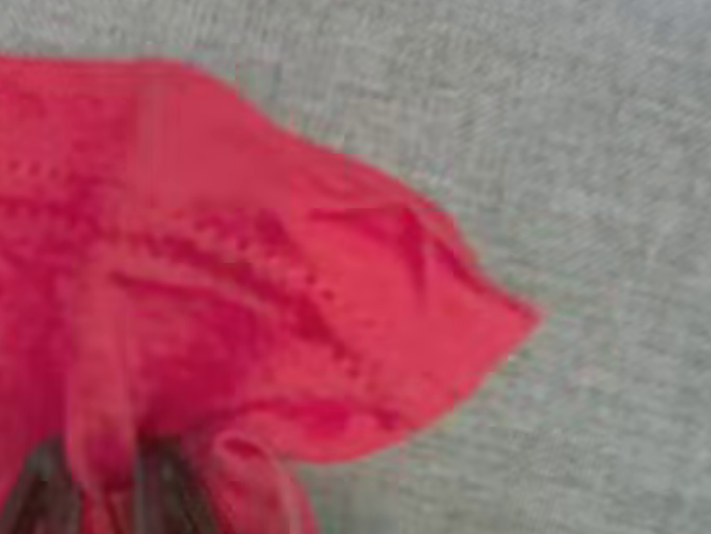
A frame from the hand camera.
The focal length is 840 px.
Input: From where this photo was taken, how far away is the surface at (442, 333)?
Output: 102 millimetres.
Input: How far away from the viewer does the surface at (173, 386) sit?
Output: 92 millimetres.
Input: Depth to the surface at (607, 149), please.
Output: 115 millimetres.
Input: How far into the scene is the surface at (662, 481), counting from the camera?
Output: 107 millimetres.
Input: Estimate how far the surface at (471, 118) lies from the surface at (358, 121) in the physical scene.
Output: 13 millimetres.
Input: Has the surface at (335, 52) got more than 300 millimetres of space between it and the camera? Return a boolean.
Output: False
